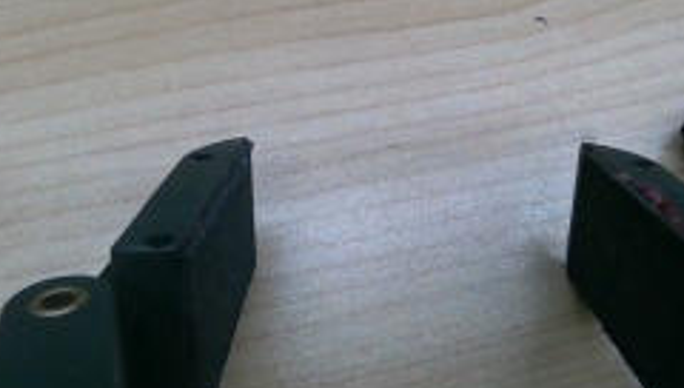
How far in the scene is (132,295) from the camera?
0.067 metres

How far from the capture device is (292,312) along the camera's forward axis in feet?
0.346

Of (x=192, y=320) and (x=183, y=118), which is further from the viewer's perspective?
(x=183, y=118)

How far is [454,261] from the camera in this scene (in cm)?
10.9

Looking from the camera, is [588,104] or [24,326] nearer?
[24,326]

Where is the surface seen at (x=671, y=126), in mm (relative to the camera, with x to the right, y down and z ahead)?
(66, -13, 122)

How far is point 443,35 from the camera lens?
0.132 metres

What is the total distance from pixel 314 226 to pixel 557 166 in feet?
0.157

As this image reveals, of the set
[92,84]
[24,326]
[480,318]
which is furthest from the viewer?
[92,84]

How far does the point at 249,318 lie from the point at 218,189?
0.108 ft

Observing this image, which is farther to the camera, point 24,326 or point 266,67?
point 266,67

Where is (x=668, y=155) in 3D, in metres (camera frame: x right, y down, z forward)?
(0.064, -0.008, 0.119)

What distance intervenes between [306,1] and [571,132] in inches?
2.52

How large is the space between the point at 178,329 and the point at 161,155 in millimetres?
58

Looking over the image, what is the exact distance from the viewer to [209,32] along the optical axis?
0.133 m

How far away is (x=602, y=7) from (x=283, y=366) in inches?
4.09

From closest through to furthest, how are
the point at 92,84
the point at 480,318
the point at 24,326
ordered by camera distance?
the point at 24,326
the point at 480,318
the point at 92,84

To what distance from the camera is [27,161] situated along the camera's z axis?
4.68 inches

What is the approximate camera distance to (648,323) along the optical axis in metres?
0.076

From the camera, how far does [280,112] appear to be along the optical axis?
0.124 m

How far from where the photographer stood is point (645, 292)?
0.076 metres

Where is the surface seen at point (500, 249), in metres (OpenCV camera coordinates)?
(0.028, 0.010, 0.110)

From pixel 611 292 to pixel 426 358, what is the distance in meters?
0.032
